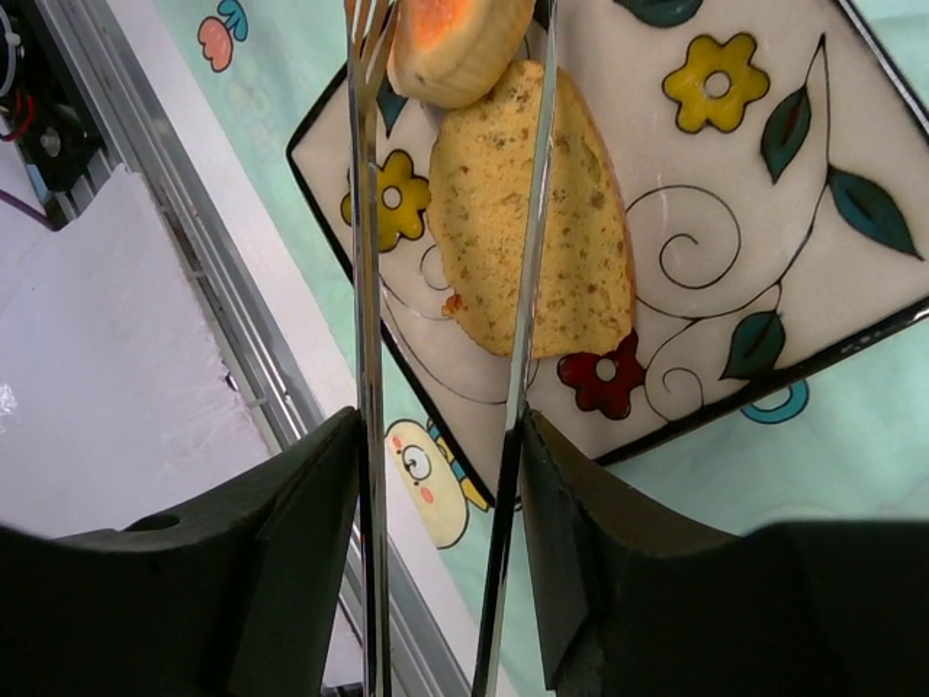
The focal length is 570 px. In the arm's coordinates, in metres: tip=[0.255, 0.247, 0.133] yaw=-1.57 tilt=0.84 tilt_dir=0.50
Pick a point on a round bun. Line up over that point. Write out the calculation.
Round bun: at (457, 44)
Spot straight below the gripper: (570, 356)
Gap right in the image ≈ -0.026 m
Gap up in the image ≈ 0.112 m
Image right, in the arm's axes = (cos(yaw), sin(yaw)) = (cos(-1.57), sin(-1.57)) = (0.001, -1.000)
Image up, in the arm's axes = (-sin(yaw), cos(yaw)) = (1.000, 0.001)
Move = gap right × image right + gap up × image up = -0.026 × (0.001, -1.000) + 0.112 × (1.000, 0.001) = (0.112, 0.026) m
New position = tip + move = (0.255, 0.247) + (0.112, 0.026) = (0.367, 0.273) m
Distance to move = √(0.112² + 0.026²) = 0.115 m
Already lined up (within 0.02 m)? 0.115 ≥ 0.02, so no
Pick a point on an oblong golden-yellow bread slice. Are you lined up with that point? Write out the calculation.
Oblong golden-yellow bread slice: at (488, 215)
Spot straight below the gripper: (570, 356)
Gap right in the image ≈ -0.028 m
Gap up in the image ≈ 0.058 m
Image right, in the arm's axes = (cos(yaw), sin(yaw)) = (cos(-1.57), sin(-1.57)) = (0.001, -1.000)
Image up, in the arm's axes = (-sin(yaw), cos(yaw)) = (1.000, 0.001)
Move = gap right × image right + gap up × image up = -0.028 × (0.001, -1.000) + 0.058 × (1.000, 0.001) = (0.058, 0.028) m
New position = tip + move = (0.255, 0.247) + (0.058, 0.028) = (0.313, 0.275) m
Distance to move = √(0.058² + 0.028²) = 0.064 m
Lined up (within 0.02 m)? 0.064 ≥ 0.02, so no
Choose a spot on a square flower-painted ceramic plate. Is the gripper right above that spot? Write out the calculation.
Square flower-painted ceramic plate: at (755, 189)
Spot straight below the gripper: (570, 356)
Gap right in the image ≈ 0.066 m
Gap up in the image ≈ 0.066 m
Image right, in the arm's axes = (cos(yaw), sin(yaw)) = (cos(-1.57), sin(-1.57)) = (0.001, -1.000)
Image up, in the arm's axes = (-sin(yaw), cos(yaw)) = (1.000, 0.001)
Move = gap right × image right + gap up × image up = 0.066 × (0.001, -1.000) + 0.066 × (1.000, 0.001) = (0.066, -0.066) m
New position = tip + move = (0.255, 0.247) + (0.066, -0.066) = (0.321, 0.181) m
Distance to move = √(0.066² + (-0.066)²) = 0.093 m
Lined up (within 0.02 m)? 0.093 ≥ 0.02, so no
